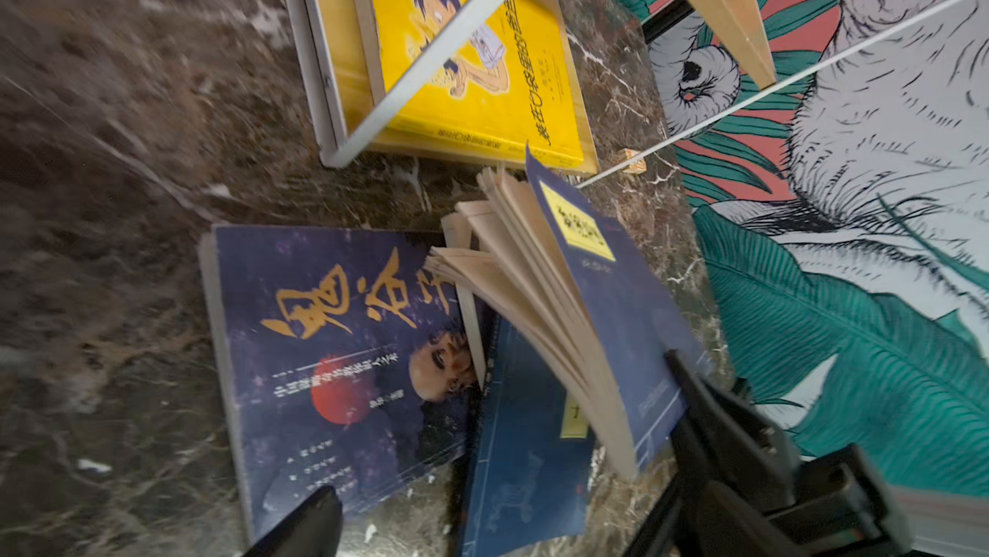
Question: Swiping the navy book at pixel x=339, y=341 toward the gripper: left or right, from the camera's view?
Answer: Right.

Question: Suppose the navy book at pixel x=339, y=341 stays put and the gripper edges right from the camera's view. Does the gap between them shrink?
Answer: No.

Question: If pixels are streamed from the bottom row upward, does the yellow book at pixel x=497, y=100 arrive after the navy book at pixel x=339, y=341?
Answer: Yes.

